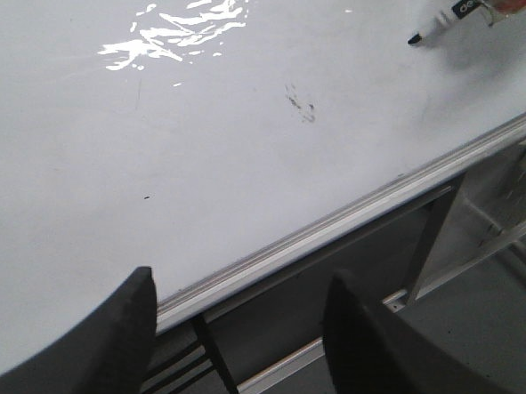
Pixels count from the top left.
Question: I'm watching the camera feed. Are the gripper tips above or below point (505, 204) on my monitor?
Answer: below

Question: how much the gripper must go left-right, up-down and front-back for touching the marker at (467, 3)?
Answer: right by 147 mm, then up by 75 mm, then forward by 203 mm

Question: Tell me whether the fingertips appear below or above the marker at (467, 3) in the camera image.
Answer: below

